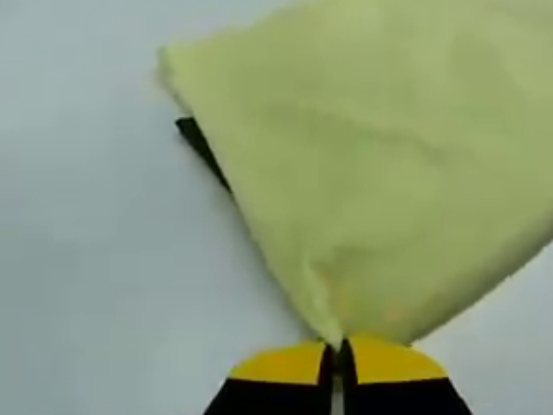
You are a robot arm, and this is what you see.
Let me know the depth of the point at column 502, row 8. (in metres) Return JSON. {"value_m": 0.238}
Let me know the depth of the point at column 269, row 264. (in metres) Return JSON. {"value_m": 0.154}
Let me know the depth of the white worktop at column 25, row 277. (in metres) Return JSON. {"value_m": 0.169}
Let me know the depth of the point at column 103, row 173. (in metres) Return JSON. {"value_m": 0.201}
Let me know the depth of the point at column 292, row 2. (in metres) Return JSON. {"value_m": 0.275}
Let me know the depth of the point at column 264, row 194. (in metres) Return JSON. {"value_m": 0.171}
